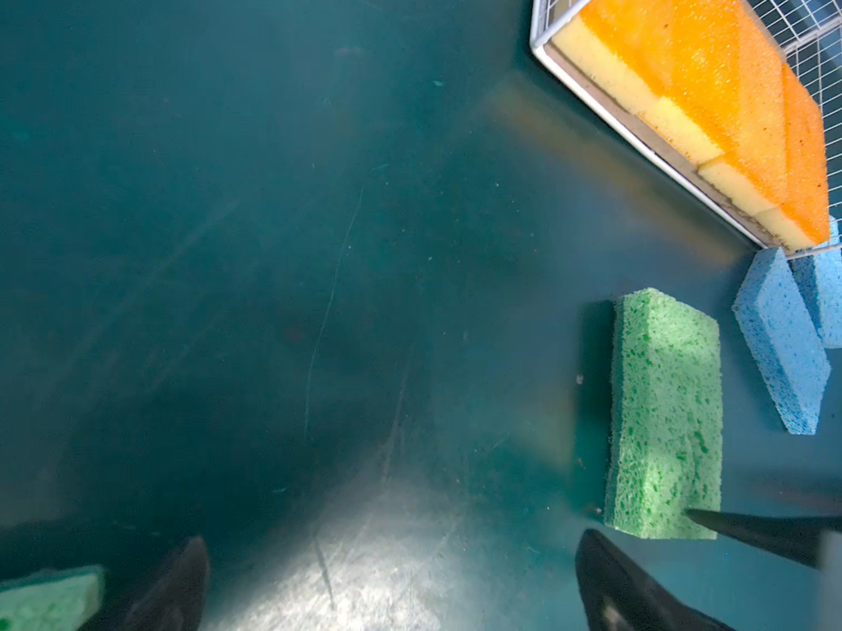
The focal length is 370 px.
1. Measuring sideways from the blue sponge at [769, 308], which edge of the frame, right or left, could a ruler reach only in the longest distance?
left
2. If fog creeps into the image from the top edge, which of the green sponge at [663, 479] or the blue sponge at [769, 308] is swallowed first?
the blue sponge
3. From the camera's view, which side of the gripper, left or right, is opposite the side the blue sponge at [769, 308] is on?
left
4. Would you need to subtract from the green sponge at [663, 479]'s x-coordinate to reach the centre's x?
yes
